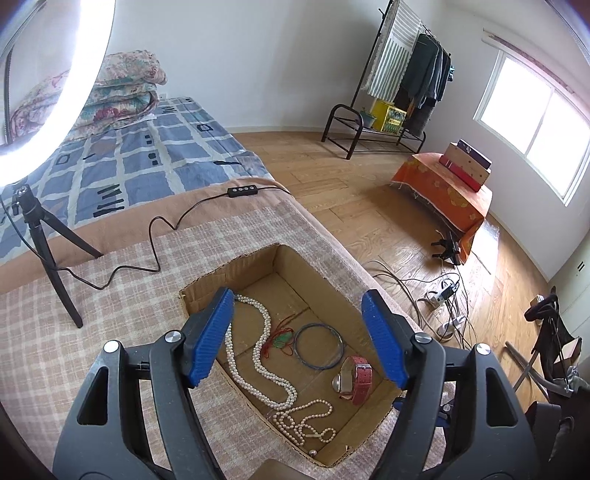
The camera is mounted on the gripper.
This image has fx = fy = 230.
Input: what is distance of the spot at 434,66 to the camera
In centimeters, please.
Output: approx. 131.9 cm
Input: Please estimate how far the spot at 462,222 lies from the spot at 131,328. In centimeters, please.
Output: approx. 161.9 cm
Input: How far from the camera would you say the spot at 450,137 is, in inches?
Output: approx. 90.5 in
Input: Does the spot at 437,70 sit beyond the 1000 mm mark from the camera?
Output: yes
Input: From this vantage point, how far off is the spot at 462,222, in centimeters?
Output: approx. 118.1 cm
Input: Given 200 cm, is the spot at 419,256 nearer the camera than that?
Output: yes
